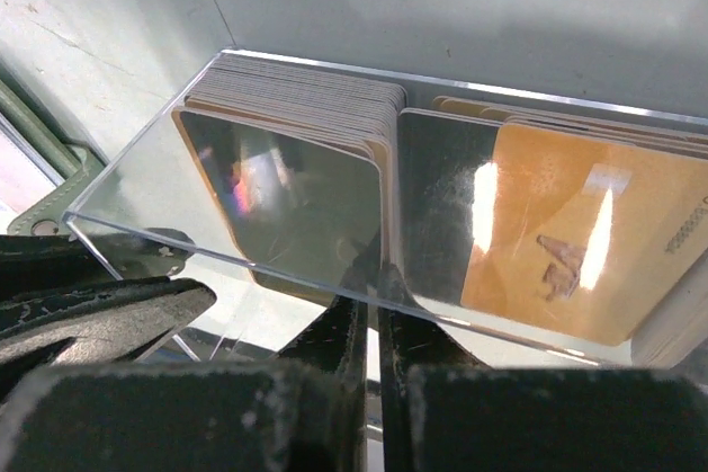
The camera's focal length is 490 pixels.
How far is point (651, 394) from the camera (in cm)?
3.3
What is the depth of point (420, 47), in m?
0.114
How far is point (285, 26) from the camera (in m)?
0.122
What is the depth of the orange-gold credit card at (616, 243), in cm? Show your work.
Physical size ≈ 5.4 cm
Endpoints: (473, 216), (696, 259)
Size in the image = sqrt((696 - 473)^2 + (259 - 216)^2) = 227 px
Distance from the camera = focal length * physical size / size in the image = 490 * 5.4 / 227 = 11.7 cm
